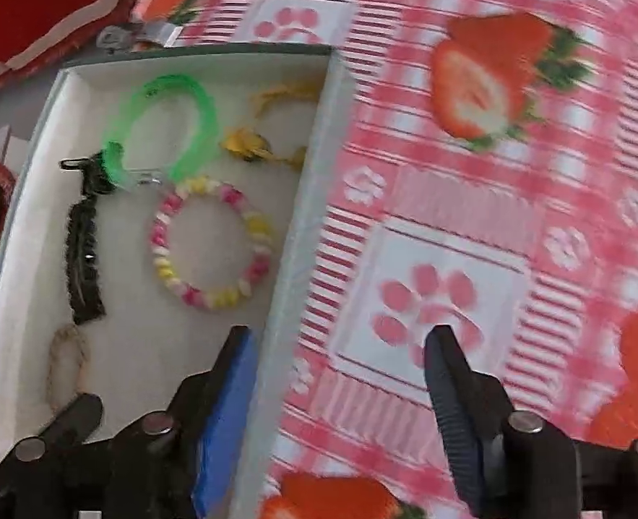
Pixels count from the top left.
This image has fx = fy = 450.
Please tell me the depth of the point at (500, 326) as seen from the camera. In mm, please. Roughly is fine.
177
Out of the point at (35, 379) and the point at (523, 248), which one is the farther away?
point at (35, 379)
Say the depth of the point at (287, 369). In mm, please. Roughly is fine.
196
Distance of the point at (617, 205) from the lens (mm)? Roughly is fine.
166
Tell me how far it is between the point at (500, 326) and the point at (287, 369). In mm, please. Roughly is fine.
95
